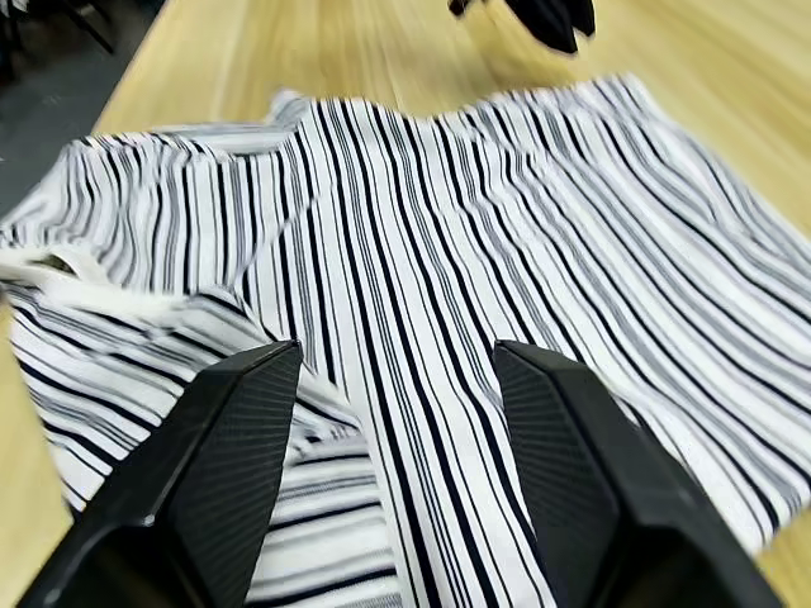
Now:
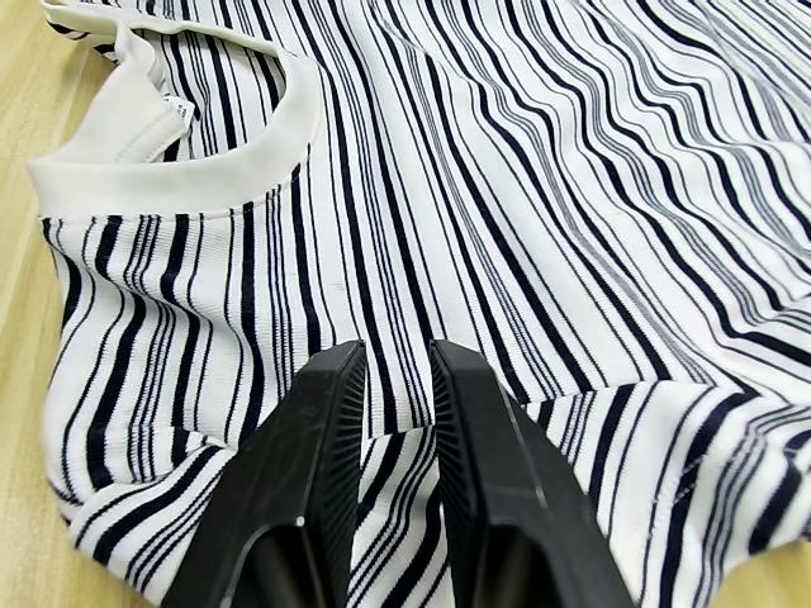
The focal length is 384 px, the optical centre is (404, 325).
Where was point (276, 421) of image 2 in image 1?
on the gripper
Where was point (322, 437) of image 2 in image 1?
on the gripper
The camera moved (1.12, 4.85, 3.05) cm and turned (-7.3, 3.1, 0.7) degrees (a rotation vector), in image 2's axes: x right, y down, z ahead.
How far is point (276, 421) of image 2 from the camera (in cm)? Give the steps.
Match in image 1: it moves with the camera, so can't triangulate
Depth by eye: about 6.7 cm
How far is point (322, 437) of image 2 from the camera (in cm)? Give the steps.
Match in image 1: it moves with the camera, so can't triangulate
Depth by eye: about 6.3 cm
